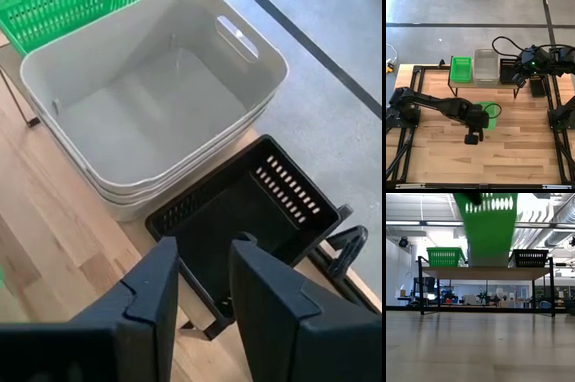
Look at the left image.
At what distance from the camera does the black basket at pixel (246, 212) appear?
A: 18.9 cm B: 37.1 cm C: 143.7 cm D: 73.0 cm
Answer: B
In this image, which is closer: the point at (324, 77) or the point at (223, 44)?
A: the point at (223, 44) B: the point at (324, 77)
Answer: A
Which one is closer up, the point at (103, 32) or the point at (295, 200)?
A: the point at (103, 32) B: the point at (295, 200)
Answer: A
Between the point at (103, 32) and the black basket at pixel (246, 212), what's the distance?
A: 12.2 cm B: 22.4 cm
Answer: B
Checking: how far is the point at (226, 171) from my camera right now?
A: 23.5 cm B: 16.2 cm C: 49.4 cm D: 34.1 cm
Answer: D
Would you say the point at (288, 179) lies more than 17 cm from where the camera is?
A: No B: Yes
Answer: B
